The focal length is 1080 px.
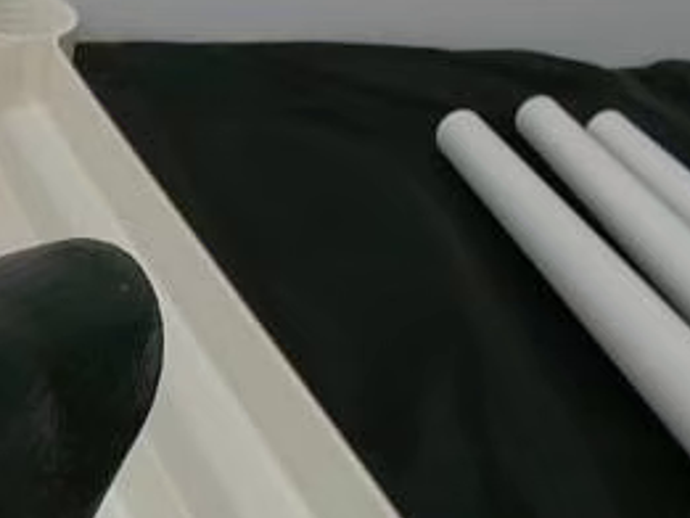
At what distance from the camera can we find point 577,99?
0.57 m

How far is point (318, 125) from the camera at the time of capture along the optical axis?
18.74 inches

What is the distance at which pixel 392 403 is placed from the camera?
13.58 inches

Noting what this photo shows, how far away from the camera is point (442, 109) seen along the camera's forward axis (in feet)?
1.69

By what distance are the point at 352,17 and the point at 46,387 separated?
1.470 feet

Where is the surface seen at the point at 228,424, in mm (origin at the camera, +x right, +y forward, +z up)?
(-31, 296, -44)

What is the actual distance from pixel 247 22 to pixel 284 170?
0.09 metres

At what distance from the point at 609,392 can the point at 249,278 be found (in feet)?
0.43

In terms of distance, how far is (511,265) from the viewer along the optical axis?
42.8 cm

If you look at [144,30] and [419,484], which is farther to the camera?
[144,30]

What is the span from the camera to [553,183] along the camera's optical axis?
500 mm

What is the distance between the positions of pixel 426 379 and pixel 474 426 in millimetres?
24

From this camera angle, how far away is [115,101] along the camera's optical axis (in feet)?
1.47

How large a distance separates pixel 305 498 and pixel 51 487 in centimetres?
21.1

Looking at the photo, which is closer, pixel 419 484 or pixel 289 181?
pixel 419 484

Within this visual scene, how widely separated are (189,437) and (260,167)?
17.3 centimetres

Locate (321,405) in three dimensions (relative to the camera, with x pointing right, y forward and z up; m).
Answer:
(-0.007, 0.335, -0.045)

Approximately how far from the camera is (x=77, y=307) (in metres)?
0.09

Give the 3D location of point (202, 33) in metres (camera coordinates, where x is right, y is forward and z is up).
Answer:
(-0.064, 0.487, 0.103)

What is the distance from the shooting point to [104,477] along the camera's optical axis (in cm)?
9.1
